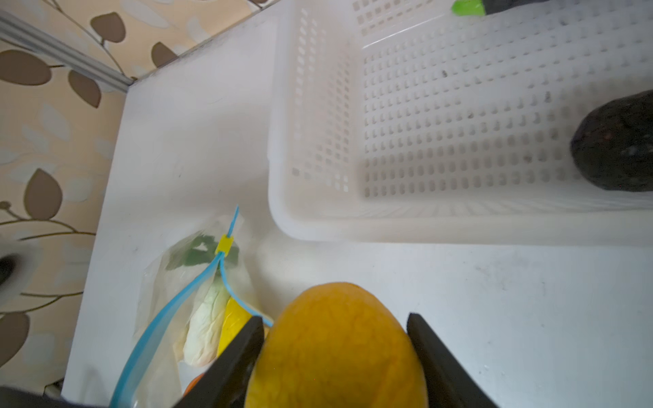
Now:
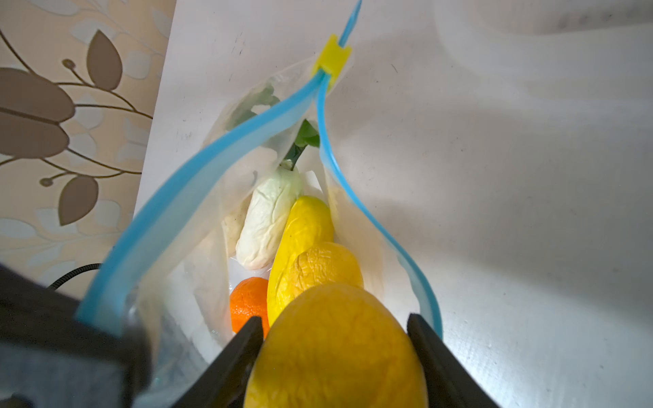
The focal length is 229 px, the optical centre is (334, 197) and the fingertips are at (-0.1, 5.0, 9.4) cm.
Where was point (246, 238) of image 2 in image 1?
[191, 339]
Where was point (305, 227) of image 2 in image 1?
[238, 318]
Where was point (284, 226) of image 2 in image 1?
[222, 321]
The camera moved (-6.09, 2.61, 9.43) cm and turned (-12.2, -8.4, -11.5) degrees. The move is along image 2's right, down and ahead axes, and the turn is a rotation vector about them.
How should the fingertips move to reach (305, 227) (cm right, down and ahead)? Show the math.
Same point in image 1: (238, 318)
Lens distortion: small
Corrected for the turn = (238, 318) rotated by (12.2, 8.4, 11.5) degrees = (266, 242)
Disparity in x = 266 - 305 = -39 px
Pixels from centre = 266 - 334 = -68 px
Depth = (focal length * move right - pixels from centre * move ahead) / disparity = (229 * (-6.09) - (-68) * 9.43) / (-39) = (-1394.61 - (-641.24)) / (-39) = -753.37 / (-39) = 19.3 cm
Right of the camera ≈ -2.5 cm
Down from the camera ≈ 2.3 cm
Offset = (right, down, depth) - fingertips = (-2.5, 2.3, 19.3) - (-0.1, 5.0, 9.4) = (-2.4, -2.7, 9.9) cm
Is that point where the fingertips would close? no
